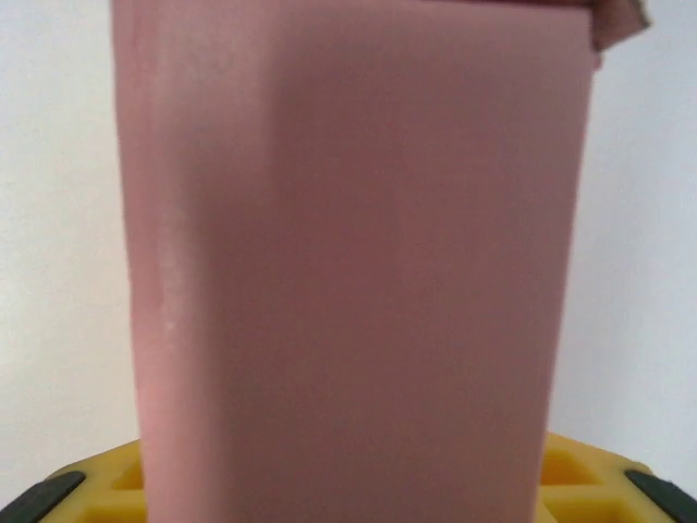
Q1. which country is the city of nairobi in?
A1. kenya

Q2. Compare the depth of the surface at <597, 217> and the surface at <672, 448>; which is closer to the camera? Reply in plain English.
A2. Comparing how far the surface at <597, 217> and the surface at <672, 448> are from the camera, the nearer is the surface at <597, 217>.

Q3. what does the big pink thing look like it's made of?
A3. it looks like cardboard or stiff paper.

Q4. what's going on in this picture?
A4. a plain pinkish box-like object fills most of the view against a pale background, with yellow and black gripper fingers poking out on either side at the bottom.

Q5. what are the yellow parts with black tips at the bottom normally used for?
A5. gripping and picking things up

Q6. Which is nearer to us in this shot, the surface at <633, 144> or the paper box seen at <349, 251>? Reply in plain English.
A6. Looking at the surface at <633, 144> and the paper box seen at <349, 251>, the camera sits closer to the paper box seen at <349, 251>.

